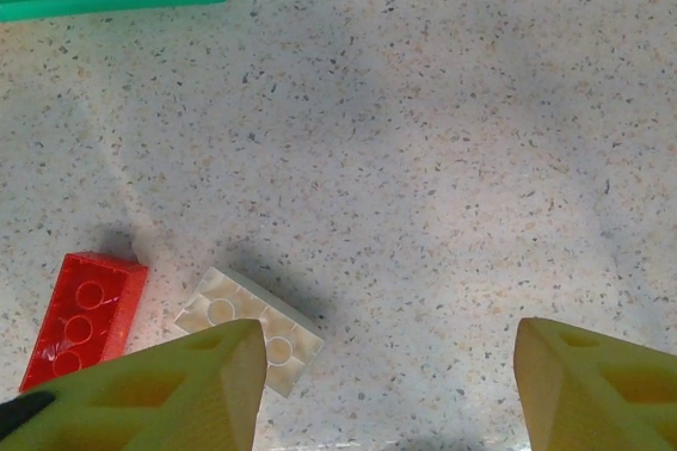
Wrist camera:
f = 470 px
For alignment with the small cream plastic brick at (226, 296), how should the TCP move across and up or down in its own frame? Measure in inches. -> 2.9in left, 3.0in down.
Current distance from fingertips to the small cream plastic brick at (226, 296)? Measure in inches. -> 5.7in.
